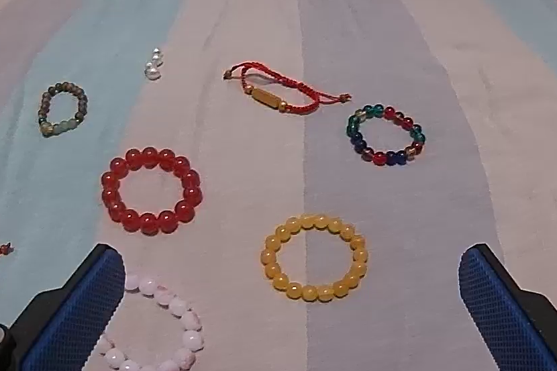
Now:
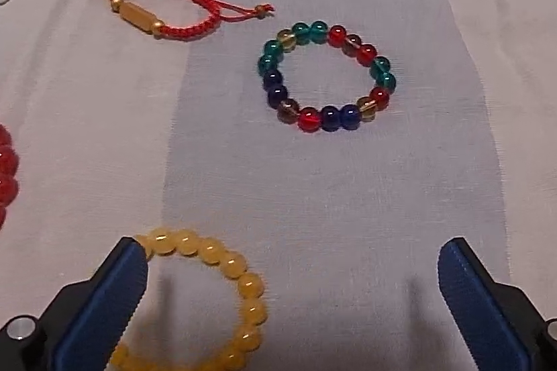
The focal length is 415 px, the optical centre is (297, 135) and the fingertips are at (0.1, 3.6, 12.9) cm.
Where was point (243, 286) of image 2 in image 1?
[353, 243]
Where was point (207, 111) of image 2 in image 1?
[322, 154]
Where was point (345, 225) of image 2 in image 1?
[405, 212]
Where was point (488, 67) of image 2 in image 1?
[479, 128]
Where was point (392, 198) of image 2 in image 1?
[429, 199]
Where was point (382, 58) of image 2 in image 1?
[416, 125]
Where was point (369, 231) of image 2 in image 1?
[418, 215]
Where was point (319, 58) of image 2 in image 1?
[380, 125]
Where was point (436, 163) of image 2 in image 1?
[452, 181]
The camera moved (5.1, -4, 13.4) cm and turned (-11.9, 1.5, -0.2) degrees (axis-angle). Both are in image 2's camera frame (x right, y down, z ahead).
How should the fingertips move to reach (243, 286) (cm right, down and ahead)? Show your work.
Match in image 1: (353, 243)
Lens distortion: small
Corrected for the turn = (353, 243) rotated by (11.9, -1.5, 0.2) degrees = (340, 154)
Disparity in y = 154 - 286 = -132 px
Pixels from centre = 154 - 135 = 19 px
Depth = (focal length * move down - pixels from centre * move ahead) / disparity = (415 * (-4) - 19 * 13.4) / (-132) = (-1660 - 254.6) / (-132) = -1914.6 / (-132) = 14.5 cm
Right of the camera: about -2.0 cm
Down from the camera: about 5.6 cm
From the fingertips = (right, down, depth) - fingertips = (-2.0, 5.6, 14.5) - (0.1, 3.6, 12.9) = (-2.1, 2.0, 1.6) cm
Between the fingers? no
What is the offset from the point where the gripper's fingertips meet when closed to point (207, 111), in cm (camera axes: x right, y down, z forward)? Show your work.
Match in image 1: (322, 154)
Lens distortion: small
Corrected for the turn = (322, 154) rotated by (11.9, -1.5, 0.2) degrees = (311, 67)
Disparity in x = 311 - 207 = 104 px
Pixels from centre = 311 - 297 = 14 px
Depth = (focal length * move right - pixels from centre * move ahead) / disparity = (415 * 5.1 - 14 * 13.4) / 104 = (2116.5 - 187.6) / 104 = 1928.9 / 104 = 18.5 cm
Right of the camera = (x - centre x) * depth / focal length = (207 - 297) * 18.5 / 415 = -4.0 cm
Down from the camera = (y - centre y) * depth / focal length = (111 - 135) * 18.5 / 415 = -1.1 cm
From the fingertips = (right, down, depth) - fingertips = (-4.0, -1.1, 18.5) - (0.1, 3.6, 12.9) = (-4.1, -4.7, 5.6) cm
Between the fingers? no
